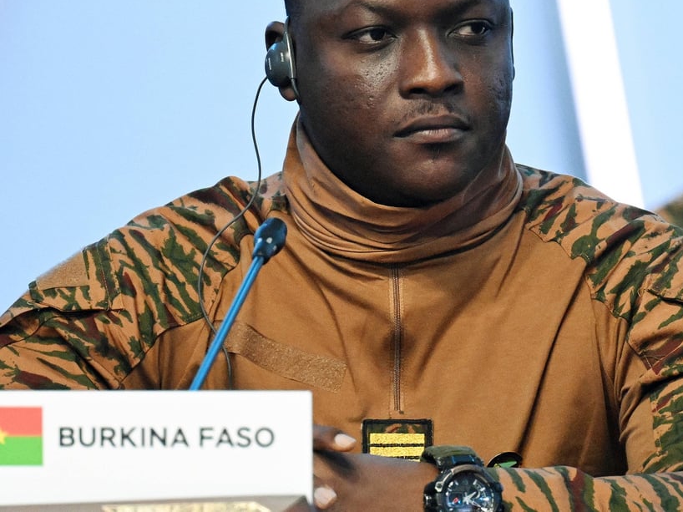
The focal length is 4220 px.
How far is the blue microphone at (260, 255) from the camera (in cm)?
354.9
